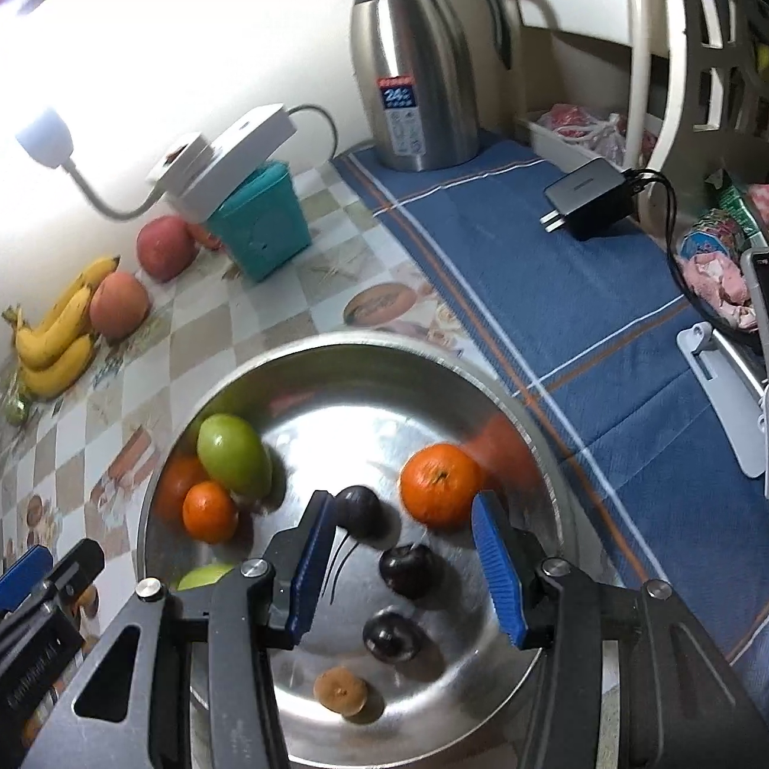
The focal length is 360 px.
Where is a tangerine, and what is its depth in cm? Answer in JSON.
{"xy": [440, 481], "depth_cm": 15.4}
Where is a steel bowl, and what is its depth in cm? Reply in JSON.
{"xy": [342, 409], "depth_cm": 21.5}
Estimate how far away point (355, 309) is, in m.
0.25
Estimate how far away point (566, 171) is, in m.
0.30
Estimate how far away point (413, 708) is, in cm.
13.2
